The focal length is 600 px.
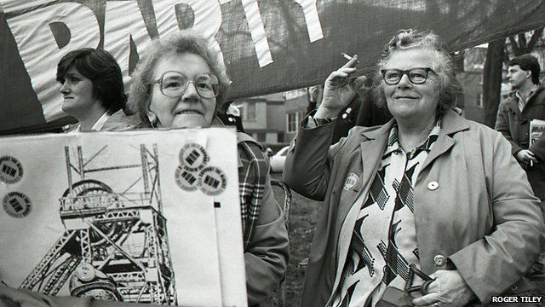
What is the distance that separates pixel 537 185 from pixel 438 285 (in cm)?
346

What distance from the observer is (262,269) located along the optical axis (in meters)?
2.09

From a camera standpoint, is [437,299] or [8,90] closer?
[437,299]

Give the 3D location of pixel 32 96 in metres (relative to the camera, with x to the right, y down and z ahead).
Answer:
(-1.49, -0.35, 3.71)

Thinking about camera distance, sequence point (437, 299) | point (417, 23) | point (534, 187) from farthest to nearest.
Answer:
point (534, 187) → point (417, 23) → point (437, 299)

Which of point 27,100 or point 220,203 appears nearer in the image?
point 220,203

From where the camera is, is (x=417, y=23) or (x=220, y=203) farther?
(x=417, y=23)

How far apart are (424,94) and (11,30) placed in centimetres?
258

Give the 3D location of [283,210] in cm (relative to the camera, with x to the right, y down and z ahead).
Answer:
(6, 29, 303)

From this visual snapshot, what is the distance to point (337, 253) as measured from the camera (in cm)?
267

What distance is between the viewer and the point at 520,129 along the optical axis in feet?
19.0

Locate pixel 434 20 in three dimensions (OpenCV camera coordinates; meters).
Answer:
(0.90, -0.74, 3.29)

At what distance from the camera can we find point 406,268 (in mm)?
2473

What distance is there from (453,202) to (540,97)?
3.79m

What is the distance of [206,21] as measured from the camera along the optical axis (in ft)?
11.7

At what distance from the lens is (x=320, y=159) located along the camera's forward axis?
2.77 m

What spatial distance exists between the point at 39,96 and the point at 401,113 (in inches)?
90.0

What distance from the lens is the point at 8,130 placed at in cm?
375

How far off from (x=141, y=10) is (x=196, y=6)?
334 millimetres

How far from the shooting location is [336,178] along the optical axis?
9.10 ft

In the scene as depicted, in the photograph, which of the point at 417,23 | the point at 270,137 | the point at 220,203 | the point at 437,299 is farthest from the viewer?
the point at 270,137

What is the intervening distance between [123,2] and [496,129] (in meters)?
3.96

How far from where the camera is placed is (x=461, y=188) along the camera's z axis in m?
2.42
